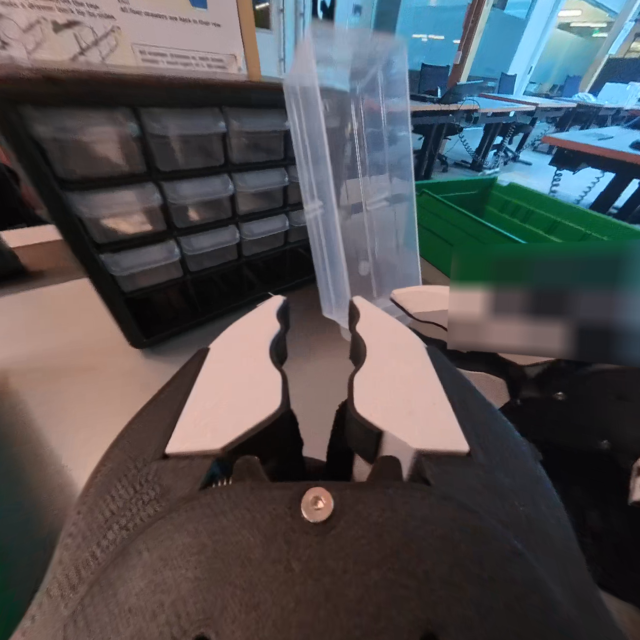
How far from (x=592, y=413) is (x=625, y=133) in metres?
2.401

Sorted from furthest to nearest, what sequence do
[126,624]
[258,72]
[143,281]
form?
[258,72]
[143,281]
[126,624]

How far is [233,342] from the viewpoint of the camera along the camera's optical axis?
9.6cm

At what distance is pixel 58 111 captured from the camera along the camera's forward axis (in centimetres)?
15.6

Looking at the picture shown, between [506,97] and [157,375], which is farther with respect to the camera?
[506,97]

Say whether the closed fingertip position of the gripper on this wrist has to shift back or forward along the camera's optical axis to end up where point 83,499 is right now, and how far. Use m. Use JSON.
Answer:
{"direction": "back", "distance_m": 0.090}

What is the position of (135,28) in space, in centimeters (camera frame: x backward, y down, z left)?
(-30.7, -33.3, 21.1)

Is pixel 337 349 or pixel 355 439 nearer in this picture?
pixel 355 439

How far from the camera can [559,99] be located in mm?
4105

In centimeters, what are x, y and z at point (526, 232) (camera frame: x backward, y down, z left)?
(-47.7, -15.5, -36.7)

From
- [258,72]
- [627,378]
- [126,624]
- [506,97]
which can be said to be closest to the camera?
[126,624]

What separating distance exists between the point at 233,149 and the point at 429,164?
138.56 inches

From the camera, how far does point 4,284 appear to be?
0.336m

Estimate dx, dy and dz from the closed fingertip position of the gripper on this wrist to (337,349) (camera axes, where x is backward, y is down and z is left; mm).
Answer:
(-159, 43, -20)

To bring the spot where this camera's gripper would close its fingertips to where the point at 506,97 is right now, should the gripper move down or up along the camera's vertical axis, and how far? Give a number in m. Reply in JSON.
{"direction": "up", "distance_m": 2.813}

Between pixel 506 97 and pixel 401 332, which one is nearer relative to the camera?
pixel 401 332

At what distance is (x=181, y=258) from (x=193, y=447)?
0.778ft

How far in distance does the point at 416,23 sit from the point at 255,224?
5.912 meters

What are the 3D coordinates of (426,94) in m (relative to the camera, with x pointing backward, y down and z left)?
(-2.398, -2.013, -0.954)

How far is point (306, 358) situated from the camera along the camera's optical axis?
0.955 feet

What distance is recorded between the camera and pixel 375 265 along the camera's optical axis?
20.6cm

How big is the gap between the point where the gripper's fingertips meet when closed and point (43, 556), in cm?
23.0

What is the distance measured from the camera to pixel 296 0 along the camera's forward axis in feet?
11.816

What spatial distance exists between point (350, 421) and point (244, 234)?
250mm

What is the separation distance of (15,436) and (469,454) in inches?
12.59

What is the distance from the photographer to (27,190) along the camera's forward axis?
1.674m

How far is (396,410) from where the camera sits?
71mm
